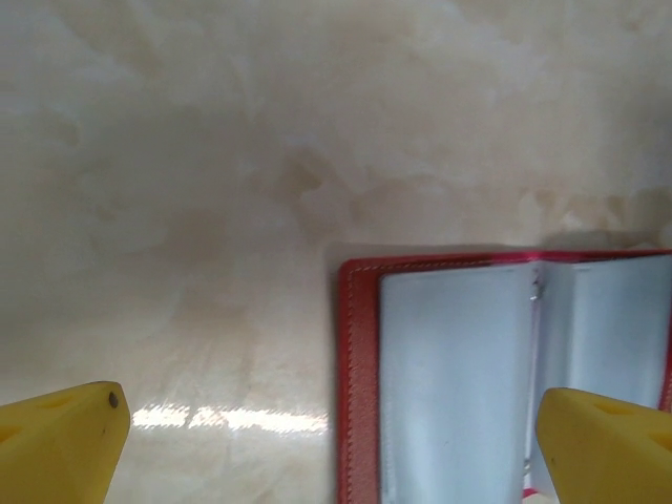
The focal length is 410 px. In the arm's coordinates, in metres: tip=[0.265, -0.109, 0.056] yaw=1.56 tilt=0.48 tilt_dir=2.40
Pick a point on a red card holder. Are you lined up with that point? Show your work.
Red card holder: pixel (360, 275)
Going straight down, the gripper lands at: (287, 346)
Gap right in the image ≈ 0.022 m
Gap up in the image ≈ 0.023 m
Image right, in the arm's axes = (cos(yaw), sin(yaw)) = (cos(1.56), sin(1.56)) = (0.011, 1.000)
Image up, in the arm's axes = (-sin(yaw), cos(yaw)) = (-1.000, 0.011)
Move = gap right × image right + gap up × image up = 0.022 × (0.011, 1.000) + 0.023 × (-1.000, 0.011) = (-0.023, 0.022) m
Target = tip + move = (0.265, -0.109) + (-0.023, 0.022) = (0.242, -0.087) m
Distance to move = √((-0.023)² + 0.022²) = 0.032 m
Lined up (within 0.02 m)? 0.032 ≥ 0.02, so no
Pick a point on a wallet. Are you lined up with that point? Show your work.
Wallet: pixel (456, 341)
Going straight down, the gripper lands at: (287, 346)
Gap right in the image ≈ 0.055 m
Gap up in the image ≈ 0.000 m
Image right, in the arm's axes = (cos(yaw), sin(yaw)) = (cos(1.56), sin(1.56)) = (0.011, 1.000)
Image up, in the arm's axes = (-sin(yaw), cos(yaw)) = (-1.000, 0.011)
Move = gap right × image right + gap up × image up = 0.055 × (0.011, 1.000) + 0.000 × (-1.000, 0.011) = (0.001, 0.055) m
Target = tip + move = (0.265, -0.109) + (0.001, 0.055) = (0.266, -0.054) m
Distance to move = √(0.001² + 0.055²) = 0.055 m
Lined up (within 0.02 m)? 0.055 ≥ 0.02, so no
